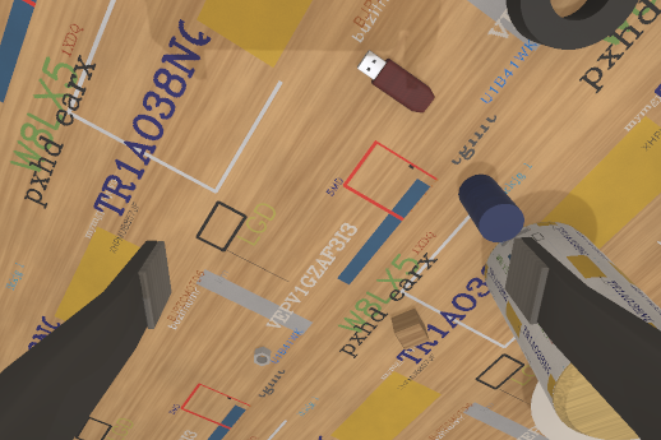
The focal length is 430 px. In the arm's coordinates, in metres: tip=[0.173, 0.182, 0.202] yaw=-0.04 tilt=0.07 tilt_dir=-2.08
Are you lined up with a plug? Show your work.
Plug: pixel (397, 82)
Going straight down, the gripper lands at: (330, 124)
Gap right in the picture ~ 0.038 m
Gap up in the picture ~ 0.028 m
Picture right, in the arm's axes = (cos(yaw), sin(yaw)) = (cos(-0.04), sin(-0.04)) = (0.999, -0.040)
Picture up, in the arm's axes = (-sin(yaw), cos(yaw)) = (0.040, 0.999)
Move = gap right * picture right + gap up * picture up = 0.038 * (0.999, -0.040) + 0.028 * (0.040, 0.999) = (0.039, 0.026) m
Goal = tip + move = (0.173, 0.182) + (0.039, 0.026) = (0.212, 0.208) m
Distance to move = sqrt(0.039**2 + 0.026**2) = 0.047 m
Lined up (within 0.02 m)? 0.047 >= 0.02, so no
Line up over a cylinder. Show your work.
Cylinder: pixel (490, 208)
Going straight down, the gripper lands at: (330, 124)
Gap right in the picture ~ 0.092 m
Gap up in the picture ~ -0.036 m
Picture right, in the arm's axes = (cos(yaw), sin(yaw)) = (cos(-0.04), sin(-0.04)) = (0.999, -0.040)
Picture up, in the arm's axes = (-sin(yaw), cos(yaw)) = (0.040, 0.999)
Move = gap right * picture right + gap up * picture up = 0.092 * (0.999, -0.040) + (-0.036) * (0.040, 0.999) = (0.090, -0.040) m
Goal = tip + move = (0.173, 0.182) + (0.090, -0.040) = (0.263, 0.142) m
Distance to move = sqrt(0.090**2 + (-0.040)**2) = 0.098 m
Lined up before moving (within 0.02 m)? 0.098 >= 0.02, so no
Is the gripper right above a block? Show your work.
Block: pixel (410, 329)
Going straight down, the gripper lands at: (330, 124)
Gap right in the picture ~ 0.061 m
Gap up in the picture ~ -0.150 m
Picture right, in the arm's axes = (cos(yaw), sin(yaw)) = (cos(-0.04), sin(-0.04)) = (0.999, -0.040)
Picture up, in the arm's axes = (-sin(yaw), cos(yaw)) = (0.040, 0.999)
Move = gap right * picture right + gap up * picture up = 0.061 * (0.999, -0.040) + (-0.150) * (0.040, 0.999) = (0.055, -0.152) m
Goal = tip + move = (0.173, 0.182) + (0.055, -0.152) = (0.228, 0.030) m
Distance to move = sqrt(0.055**2 + (-0.152)**2) = 0.162 m
Lined up (within 0.02 m)? 0.162 >= 0.02, so no
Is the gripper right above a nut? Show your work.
Nut: pixel (259, 353)
Going straight down, the gripper lands at: (330, 124)
Gap right in the picture ~ -0.053 m
Gap up in the picture ~ -0.187 m
Picture right, in the arm's axes = (cos(yaw), sin(yaw)) = (cos(-0.04), sin(-0.04)) = (0.999, -0.040)
Picture up, in the arm's axes = (-sin(yaw), cos(yaw)) = (0.040, 0.999)
Move = gap right * picture right + gap up * picture up = -0.053 * (0.999, -0.040) + (-0.187) * (0.040, 0.999) = (-0.060, -0.185) m
Goal = tip + move = (0.173, 0.182) + (-0.060, -0.185) = (0.113, -0.003) m
Distance to move = sqrt((-0.060)**2 + (-0.185)**2) = 0.194 m
Lined up (within 0.02 m)? 0.194 >= 0.02, so no
